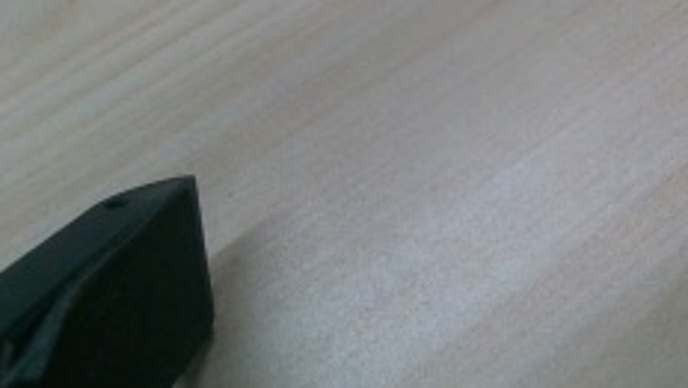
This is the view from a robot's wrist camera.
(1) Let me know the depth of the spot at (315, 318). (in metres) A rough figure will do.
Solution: That's 0.14m.
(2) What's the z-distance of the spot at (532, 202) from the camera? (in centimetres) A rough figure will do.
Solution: Roughly 14cm from the viewpoint.
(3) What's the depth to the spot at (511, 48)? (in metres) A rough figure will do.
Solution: 0.15m.
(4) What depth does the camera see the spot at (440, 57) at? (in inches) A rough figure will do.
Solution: Maybe 6in.
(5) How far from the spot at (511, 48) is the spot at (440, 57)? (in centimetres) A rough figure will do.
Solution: Somewhere around 2cm.
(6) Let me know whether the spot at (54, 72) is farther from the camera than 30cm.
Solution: No
